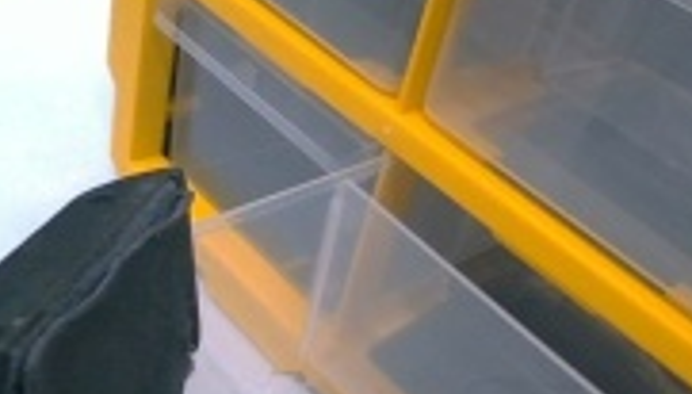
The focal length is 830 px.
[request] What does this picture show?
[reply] A dark gripper finger is next to a yellow cabinet with clear plastic drawers, one of which is pulled out.
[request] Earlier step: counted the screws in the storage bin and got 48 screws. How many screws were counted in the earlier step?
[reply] The earlier count was 48 screws.
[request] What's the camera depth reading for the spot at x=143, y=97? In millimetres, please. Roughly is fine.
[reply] 343
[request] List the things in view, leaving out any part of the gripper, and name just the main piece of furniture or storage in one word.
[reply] Cabinet
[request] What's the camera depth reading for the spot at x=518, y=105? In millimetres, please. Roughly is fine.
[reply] 217
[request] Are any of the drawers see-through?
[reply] Yes, they are clear.
